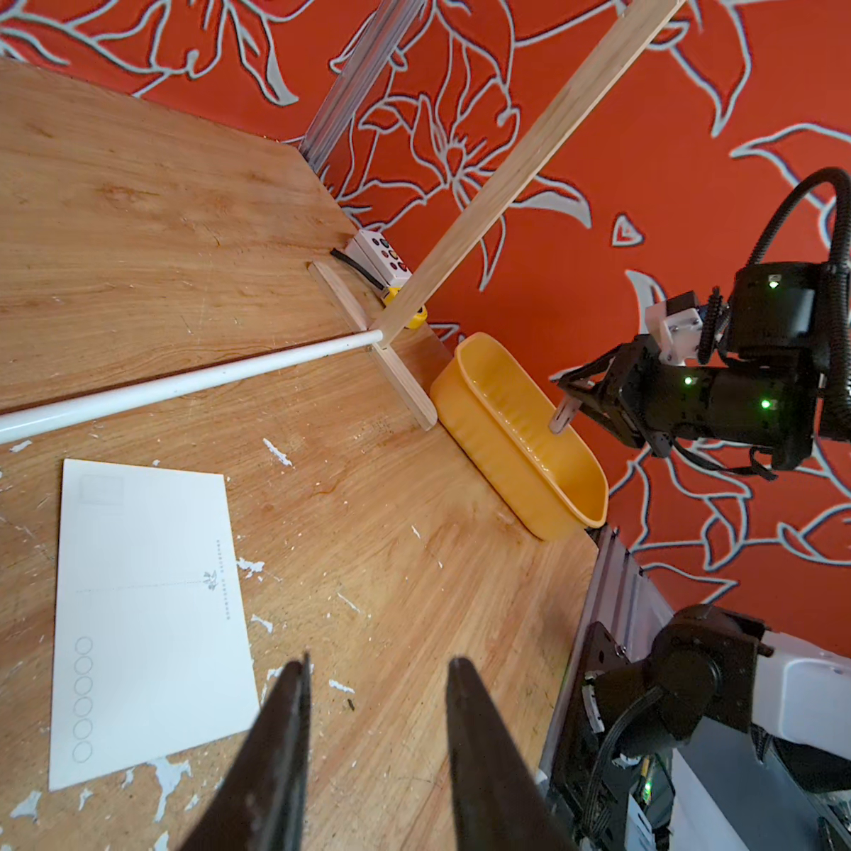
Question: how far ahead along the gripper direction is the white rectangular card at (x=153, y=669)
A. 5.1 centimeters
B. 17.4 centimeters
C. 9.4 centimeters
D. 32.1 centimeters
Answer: C

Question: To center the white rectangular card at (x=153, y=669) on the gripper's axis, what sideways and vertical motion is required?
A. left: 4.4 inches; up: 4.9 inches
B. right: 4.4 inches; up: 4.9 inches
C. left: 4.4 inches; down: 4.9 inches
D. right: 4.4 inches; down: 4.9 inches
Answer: C

